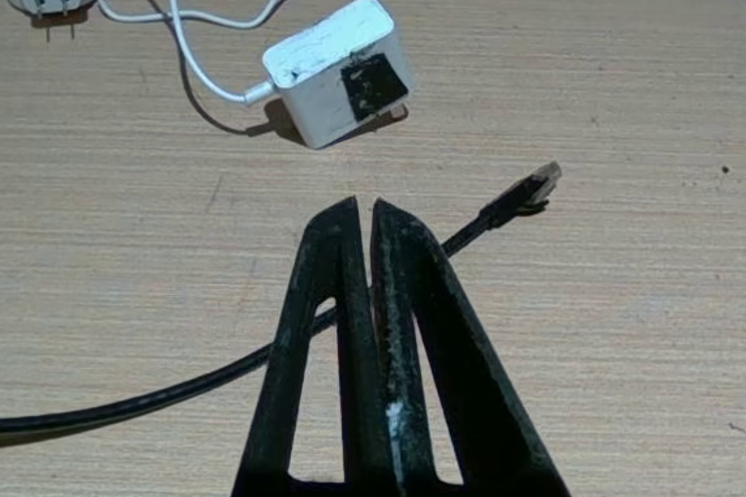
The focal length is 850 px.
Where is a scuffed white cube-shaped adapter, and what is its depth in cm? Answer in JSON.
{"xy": [339, 73], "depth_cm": 38.2}
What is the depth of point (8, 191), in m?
0.389
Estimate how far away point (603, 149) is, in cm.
40.1
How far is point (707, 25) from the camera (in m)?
0.466
